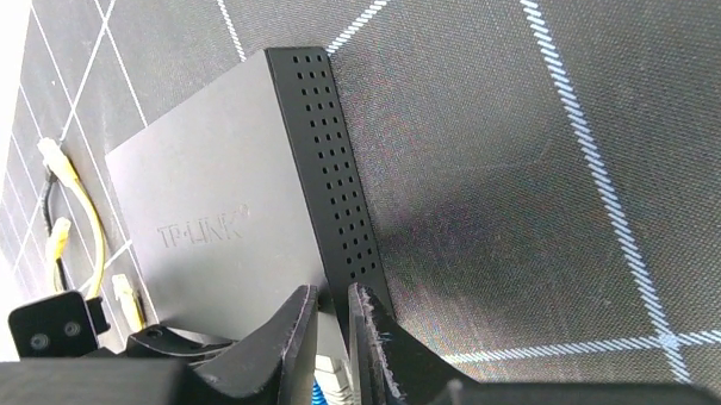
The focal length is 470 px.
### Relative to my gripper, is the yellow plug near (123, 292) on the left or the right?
left

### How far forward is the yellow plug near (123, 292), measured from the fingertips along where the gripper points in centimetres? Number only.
11.4

